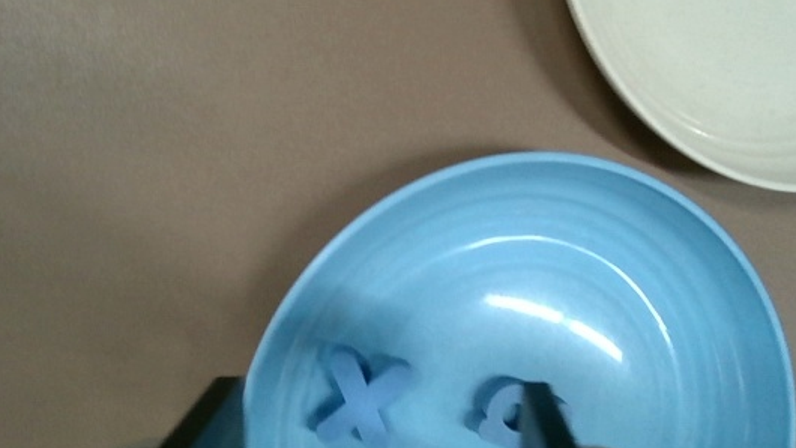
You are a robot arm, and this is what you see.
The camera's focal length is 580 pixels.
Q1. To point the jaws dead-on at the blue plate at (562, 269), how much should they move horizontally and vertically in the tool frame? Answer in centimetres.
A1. Right by 6.3 centimetres, up by 3.1 centimetres.

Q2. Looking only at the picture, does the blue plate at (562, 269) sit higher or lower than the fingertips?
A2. Higher.

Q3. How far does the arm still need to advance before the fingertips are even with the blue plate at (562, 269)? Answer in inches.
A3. 2.1 inches.

